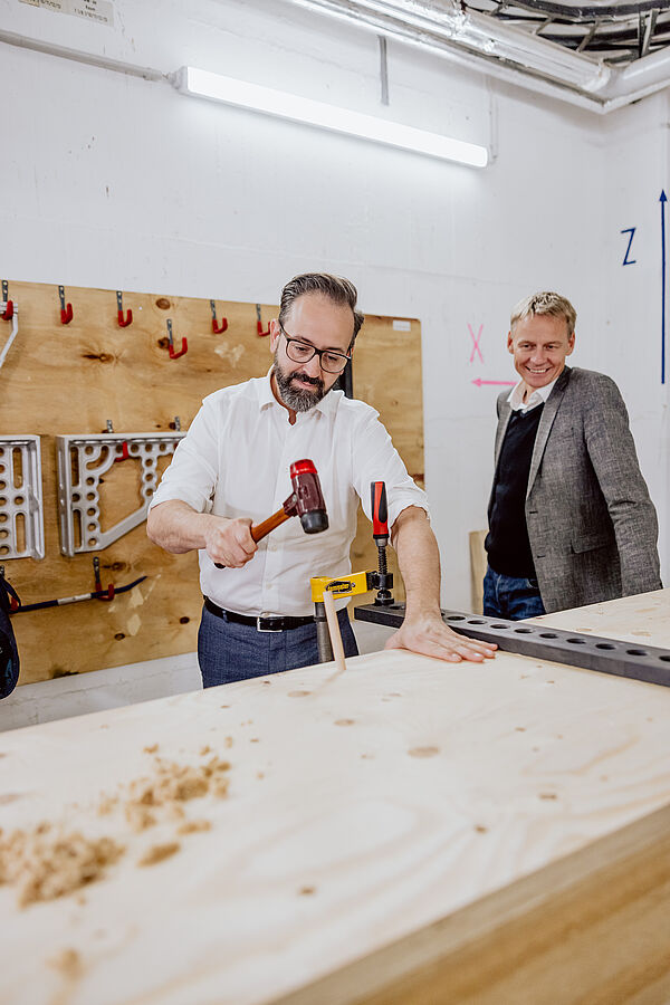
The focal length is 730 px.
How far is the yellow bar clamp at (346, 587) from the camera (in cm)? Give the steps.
Edge pixels: (311, 590), (372, 583)
Physical size ≈ 12.3 cm
Apparent size = √((372 − 311)² + (590 − 583)²) = 61 px
Depth = focal length × physical size / apparent size = 730 × 12.3 / 61 = 147.2 cm
